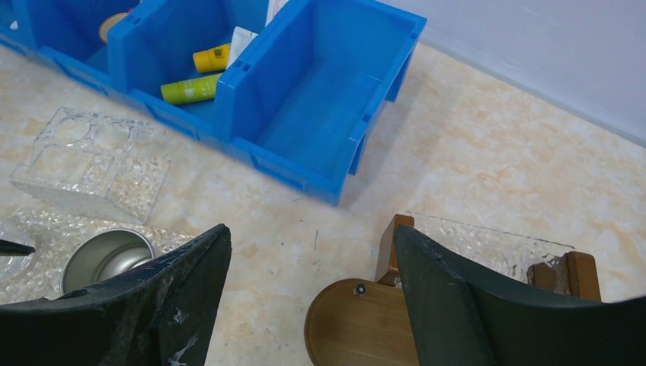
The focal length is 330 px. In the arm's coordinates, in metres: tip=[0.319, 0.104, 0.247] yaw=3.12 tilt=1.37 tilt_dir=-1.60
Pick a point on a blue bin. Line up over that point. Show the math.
Blue bin: pixel (308, 84)
Where the gripper would land: (308, 305)
Error right in the picture: about -0.007 m
Error up in the picture: about 0.311 m
Picture right, in the arm's axes = (cos(yaw), sin(yaw)) = (cos(3.12), sin(3.12)) = (-1.000, 0.022)
Picture up, in the arm's axes = (-sin(yaw), cos(yaw)) = (-0.022, -1.000)
Move = error right * picture right + error up * picture up = -0.007 * (-1.000, 0.022) + 0.311 * (-0.022, -1.000) = (0.000, -0.311) m
Goal = tip + move = (0.319, 0.104) + (0.000, -0.311) = (0.319, -0.207) m
Distance to move = sqrt(0.000^2 + (-0.311)^2) = 0.311 m
Lined up before moving (within 0.02 m)? 0.311 >= 0.02, so no
